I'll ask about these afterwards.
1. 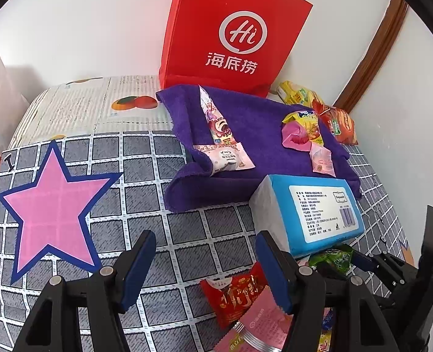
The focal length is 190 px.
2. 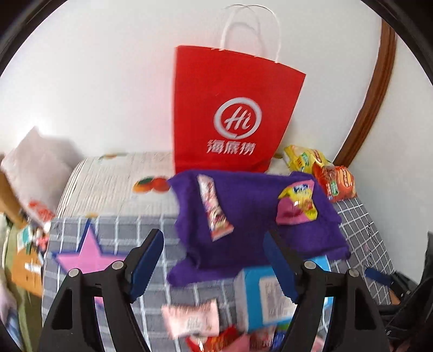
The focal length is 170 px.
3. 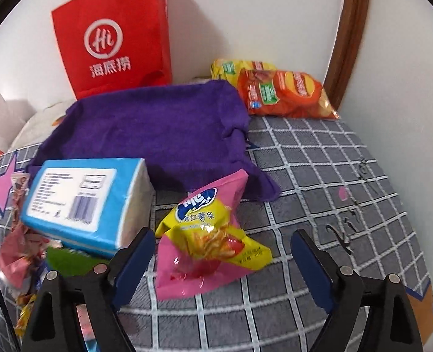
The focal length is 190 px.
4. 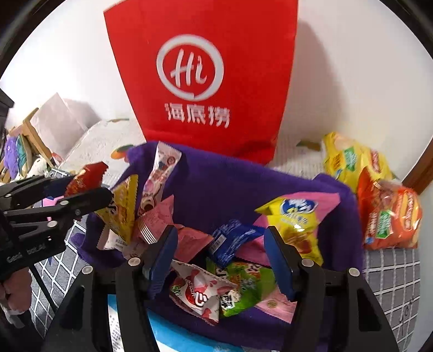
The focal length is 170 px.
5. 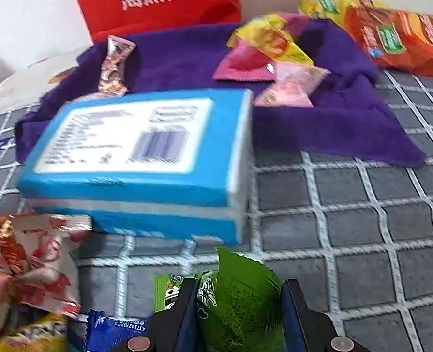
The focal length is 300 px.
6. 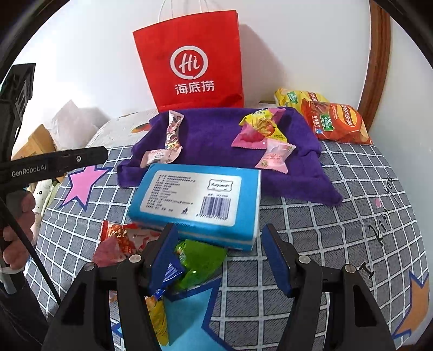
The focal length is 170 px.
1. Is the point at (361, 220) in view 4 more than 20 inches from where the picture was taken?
No
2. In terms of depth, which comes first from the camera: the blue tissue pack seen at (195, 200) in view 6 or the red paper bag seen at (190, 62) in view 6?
The blue tissue pack
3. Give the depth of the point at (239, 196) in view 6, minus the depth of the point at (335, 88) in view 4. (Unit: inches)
-1.6 inches
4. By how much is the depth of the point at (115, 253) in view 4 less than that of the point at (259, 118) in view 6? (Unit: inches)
4.1 inches
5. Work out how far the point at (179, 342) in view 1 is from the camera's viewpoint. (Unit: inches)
4.6 inches
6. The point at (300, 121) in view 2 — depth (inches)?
17.3 inches
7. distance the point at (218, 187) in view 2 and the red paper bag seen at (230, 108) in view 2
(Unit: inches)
6.3 inches
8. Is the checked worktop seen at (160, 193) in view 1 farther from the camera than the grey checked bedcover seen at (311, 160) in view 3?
No
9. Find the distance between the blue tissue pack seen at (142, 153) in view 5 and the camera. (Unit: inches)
6.4 inches
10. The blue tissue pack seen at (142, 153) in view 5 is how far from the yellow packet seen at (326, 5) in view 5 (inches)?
14.3 inches
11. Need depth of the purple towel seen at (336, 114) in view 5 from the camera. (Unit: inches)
8.0 inches
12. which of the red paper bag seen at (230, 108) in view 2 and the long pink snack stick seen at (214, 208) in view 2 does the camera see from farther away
The long pink snack stick
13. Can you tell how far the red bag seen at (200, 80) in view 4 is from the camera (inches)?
6.7 inches
